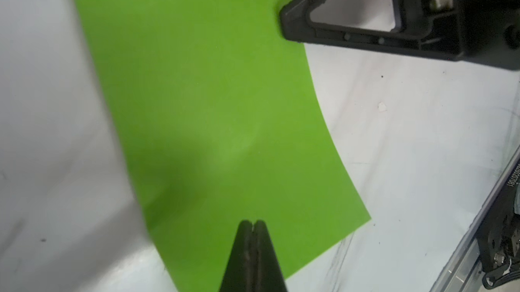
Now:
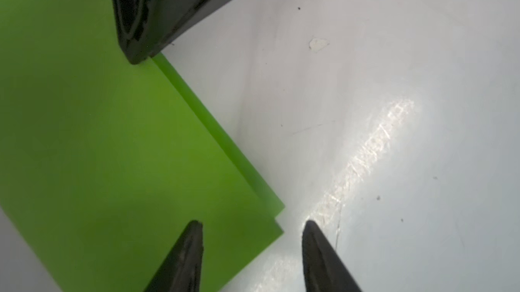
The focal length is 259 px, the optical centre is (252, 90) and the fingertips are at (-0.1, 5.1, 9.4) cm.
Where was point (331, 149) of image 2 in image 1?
[366, 182]
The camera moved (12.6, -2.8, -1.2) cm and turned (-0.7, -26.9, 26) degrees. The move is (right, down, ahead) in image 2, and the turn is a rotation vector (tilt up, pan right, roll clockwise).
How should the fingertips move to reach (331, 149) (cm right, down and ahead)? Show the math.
In image 1: (366, 182)
Lens distortion: small
Without the rotation = (366, 182) rotated by (0.7, 26.9, -26) degrees = (615, 98)
Shift in x = 615 - 331 = 284 px
Pixels from centre = 615 - 252 = 363 px
Depth = (focal length * move right - pixels from centre * move ahead) / shift = (259 * 12.6 - 363 * (-1.2)) / 284 = (3263.4 - (-435.6)) / 284 = 3699 / 284 = 13.0 cm
Right of the camera ≈ 4.0 cm
Down from the camera ≈ 2.8 cm
From the fingertips = (right, down, depth) - fingertips = (4.0, 2.8, 13.0) - (-0.1, 5.1, 9.4) = (4.1, -2.3, 3.6) cm
Between the fingers? no
